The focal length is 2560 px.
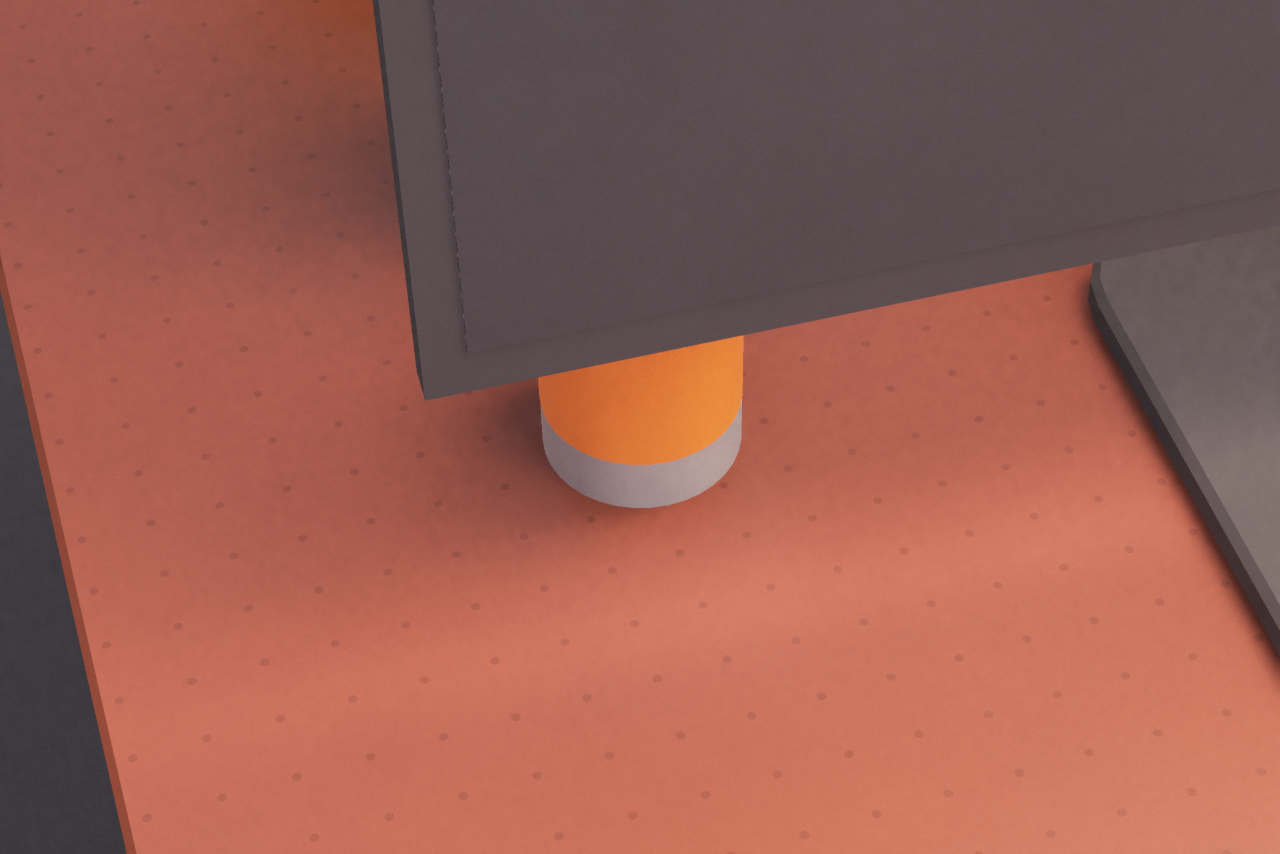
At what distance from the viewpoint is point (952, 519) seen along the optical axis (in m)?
0.587

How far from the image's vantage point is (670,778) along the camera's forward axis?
0.540 m

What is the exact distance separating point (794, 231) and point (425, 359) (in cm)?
7.4

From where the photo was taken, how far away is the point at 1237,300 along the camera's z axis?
62.0 cm

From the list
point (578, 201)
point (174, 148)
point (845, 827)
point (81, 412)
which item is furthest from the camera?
point (174, 148)

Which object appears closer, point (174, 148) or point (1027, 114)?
point (1027, 114)

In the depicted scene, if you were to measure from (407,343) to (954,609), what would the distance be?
0.153m

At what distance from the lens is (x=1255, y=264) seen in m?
0.628

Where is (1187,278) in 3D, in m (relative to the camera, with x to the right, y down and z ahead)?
(0.134, -0.036, 0.625)

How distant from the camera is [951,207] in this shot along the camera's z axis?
49.1 centimetres

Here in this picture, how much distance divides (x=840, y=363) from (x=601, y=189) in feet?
0.557

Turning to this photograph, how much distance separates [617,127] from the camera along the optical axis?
45.4 cm

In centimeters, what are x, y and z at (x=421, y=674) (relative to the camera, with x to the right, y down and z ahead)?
(-4.8, 5.4, 56.0)

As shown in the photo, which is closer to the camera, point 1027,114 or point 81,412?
point 1027,114

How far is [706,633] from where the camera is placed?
1.857 feet

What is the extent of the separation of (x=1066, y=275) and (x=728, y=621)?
0.458 feet

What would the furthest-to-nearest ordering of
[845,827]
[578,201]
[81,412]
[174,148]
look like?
[174,148], [81,412], [845,827], [578,201]

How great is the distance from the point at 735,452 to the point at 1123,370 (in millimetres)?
97

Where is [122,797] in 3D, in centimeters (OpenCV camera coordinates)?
(-10.9, 7.8, 54.0)

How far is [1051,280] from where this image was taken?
2.099 ft

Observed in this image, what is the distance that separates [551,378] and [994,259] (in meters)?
0.116

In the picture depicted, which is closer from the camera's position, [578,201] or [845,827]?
[578,201]

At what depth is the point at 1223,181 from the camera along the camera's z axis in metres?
0.506
